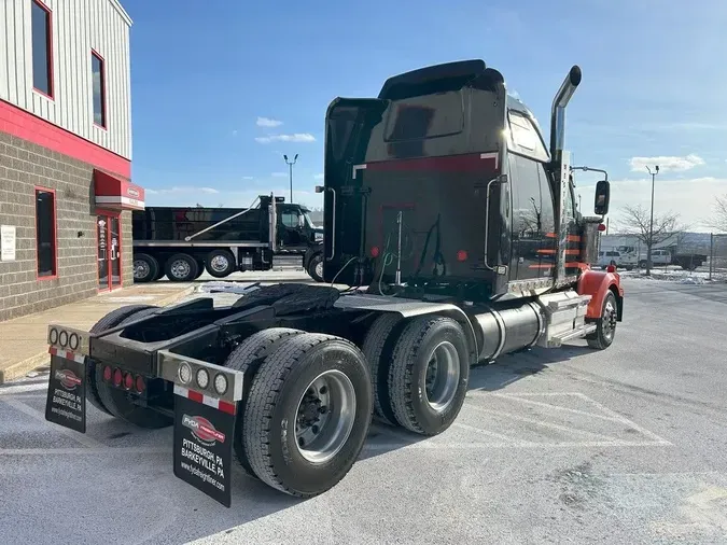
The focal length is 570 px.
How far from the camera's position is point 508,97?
223 inches

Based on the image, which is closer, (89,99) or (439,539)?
(439,539)

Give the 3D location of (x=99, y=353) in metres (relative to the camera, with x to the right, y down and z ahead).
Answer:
(-1.83, 0.56, 3.92)

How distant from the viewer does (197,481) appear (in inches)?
126

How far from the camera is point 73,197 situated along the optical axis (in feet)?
40.3

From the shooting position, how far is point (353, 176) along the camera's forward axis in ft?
21.3

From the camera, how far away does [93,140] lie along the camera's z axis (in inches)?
526

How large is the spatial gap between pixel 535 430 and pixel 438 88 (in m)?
3.50

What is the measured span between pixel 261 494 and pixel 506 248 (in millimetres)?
3375

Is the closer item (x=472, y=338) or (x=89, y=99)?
(x=472, y=338)

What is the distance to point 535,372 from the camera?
7.03 m

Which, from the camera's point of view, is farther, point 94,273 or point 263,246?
point 263,246

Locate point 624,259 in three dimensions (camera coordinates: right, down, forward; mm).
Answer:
(18406, -951, 39969)

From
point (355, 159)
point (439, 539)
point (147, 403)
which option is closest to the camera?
point (439, 539)

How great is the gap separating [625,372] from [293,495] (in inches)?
204

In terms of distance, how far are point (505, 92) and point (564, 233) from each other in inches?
92.3

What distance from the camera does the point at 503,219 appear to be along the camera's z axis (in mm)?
5578

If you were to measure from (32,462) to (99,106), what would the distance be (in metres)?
12.4

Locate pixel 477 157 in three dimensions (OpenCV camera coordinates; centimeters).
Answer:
(114, -115, 566)

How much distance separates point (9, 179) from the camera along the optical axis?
31.8 ft

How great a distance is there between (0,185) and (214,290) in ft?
20.1

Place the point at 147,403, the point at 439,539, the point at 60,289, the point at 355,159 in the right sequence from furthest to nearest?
1. the point at 60,289
2. the point at 355,159
3. the point at 147,403
4. the point at 439,539

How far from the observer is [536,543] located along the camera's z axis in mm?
3021
